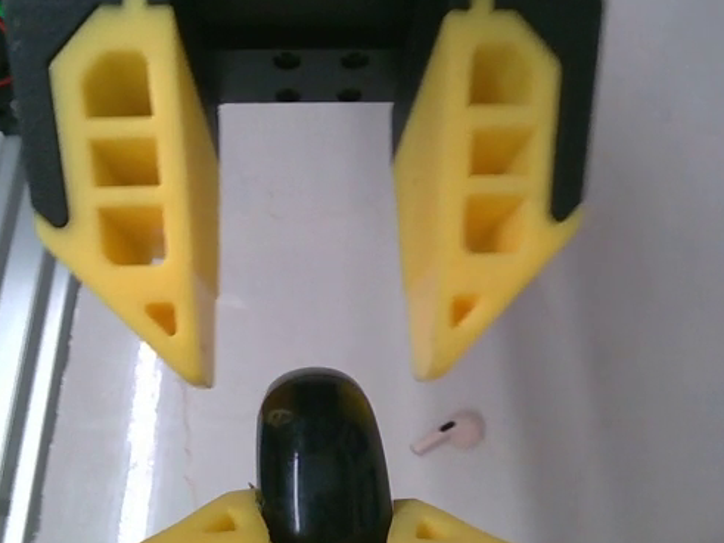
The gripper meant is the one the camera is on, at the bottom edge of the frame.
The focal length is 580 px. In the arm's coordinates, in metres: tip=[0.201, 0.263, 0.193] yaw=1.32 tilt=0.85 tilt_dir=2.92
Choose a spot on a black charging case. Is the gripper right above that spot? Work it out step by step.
Black charging case: pixel (323, 441)
Where the gripper would land: (334, 530)
Error right in the picture ≈ -0.001 m
Error up in the picture ≈ 0.011 m
Picture right, in the arm's axes = (cos(yaw), sin(yaw)) = (cos(1.32), sin(1.32)) = (0.248, 0.969)
Picture up, in the arm's axes = (-sin(yaw), cos(yaw)) = (-0.969, 0.248)
Move = error right × picture right + error up × picture up = -0.001 × (0.248, 0.969) + 0.011 × (-0.969, 0.248) = (-0.011, 0.002) m
Goal = tip + move = (0.201, 0.263) + (-0.011, 0.002) = (0.190, 0.265) m
Length of the move = √((-0.011)² + 0.002²) = 0.011 m
Lined up (within 0.02 m)? 0.011 < 0.02, so yes
